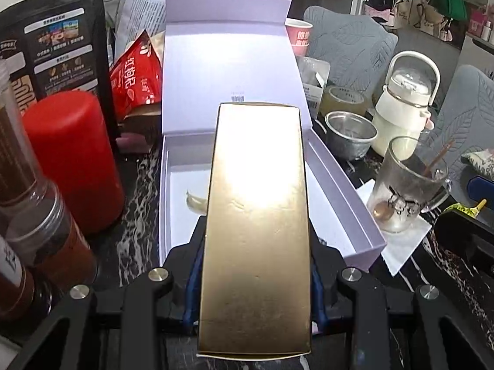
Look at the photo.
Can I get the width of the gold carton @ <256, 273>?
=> 34 millimetres
